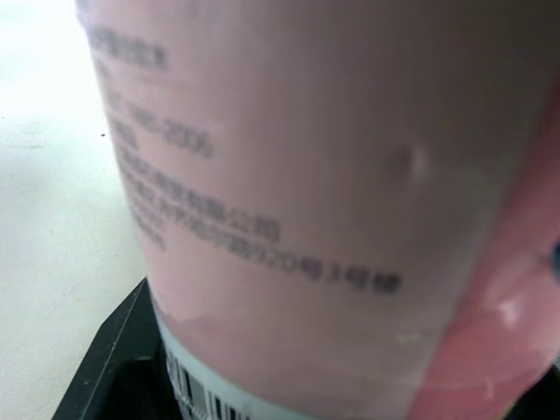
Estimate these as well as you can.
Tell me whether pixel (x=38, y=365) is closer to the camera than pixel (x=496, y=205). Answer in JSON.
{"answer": false}
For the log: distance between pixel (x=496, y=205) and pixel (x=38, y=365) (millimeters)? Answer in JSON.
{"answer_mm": 104}
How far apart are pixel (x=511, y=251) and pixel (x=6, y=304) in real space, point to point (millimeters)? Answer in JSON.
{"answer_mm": 120}
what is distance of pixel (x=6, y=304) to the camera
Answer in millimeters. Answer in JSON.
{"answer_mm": 98}
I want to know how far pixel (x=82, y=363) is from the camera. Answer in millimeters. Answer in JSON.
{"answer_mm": 61}
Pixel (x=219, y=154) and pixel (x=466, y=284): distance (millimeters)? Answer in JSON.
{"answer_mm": 46}
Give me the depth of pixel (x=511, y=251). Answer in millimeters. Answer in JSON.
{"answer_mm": 60}
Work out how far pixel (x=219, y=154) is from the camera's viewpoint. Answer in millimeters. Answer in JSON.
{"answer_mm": 54}
